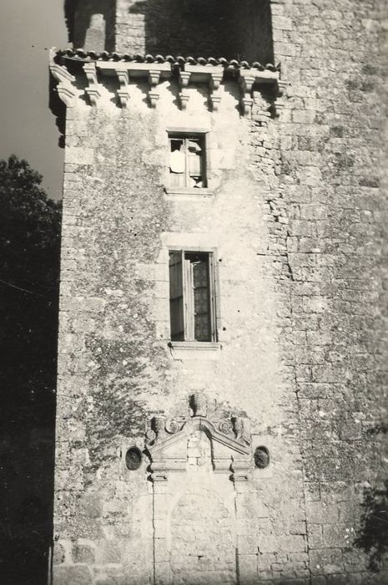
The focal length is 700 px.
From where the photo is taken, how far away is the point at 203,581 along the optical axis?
31.2ft

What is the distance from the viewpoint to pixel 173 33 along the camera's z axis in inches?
577

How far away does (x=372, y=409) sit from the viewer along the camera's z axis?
10758 mm

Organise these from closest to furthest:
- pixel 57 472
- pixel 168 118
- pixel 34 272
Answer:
pixel 57 472
pixel 168 118
pixel 34 272

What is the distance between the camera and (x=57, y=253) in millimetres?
18562

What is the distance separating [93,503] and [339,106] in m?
7.71

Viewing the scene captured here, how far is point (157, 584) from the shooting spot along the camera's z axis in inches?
368

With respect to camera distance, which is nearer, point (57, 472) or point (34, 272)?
point (57, 472)

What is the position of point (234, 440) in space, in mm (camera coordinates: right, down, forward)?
(584, 2159, 10133)

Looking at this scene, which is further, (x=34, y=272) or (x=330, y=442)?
(x=34, y=272)

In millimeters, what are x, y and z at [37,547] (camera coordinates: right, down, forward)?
(-3749, 6124, 16703)

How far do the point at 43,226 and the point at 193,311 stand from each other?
951 cm

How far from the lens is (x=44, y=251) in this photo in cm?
1841

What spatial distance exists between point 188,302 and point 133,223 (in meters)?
1.51

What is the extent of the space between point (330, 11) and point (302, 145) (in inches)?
112

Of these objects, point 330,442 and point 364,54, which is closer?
point 330,442

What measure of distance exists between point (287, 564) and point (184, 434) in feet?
7.59

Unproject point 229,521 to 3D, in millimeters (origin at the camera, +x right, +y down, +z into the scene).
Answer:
(506, 3218, 9805)

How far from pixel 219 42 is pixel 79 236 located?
644 cm

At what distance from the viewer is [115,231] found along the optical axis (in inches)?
424

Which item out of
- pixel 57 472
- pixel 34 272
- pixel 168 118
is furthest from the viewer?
pixel 34 272

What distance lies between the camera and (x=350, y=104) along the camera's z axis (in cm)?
1216

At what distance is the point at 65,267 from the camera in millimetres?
10477
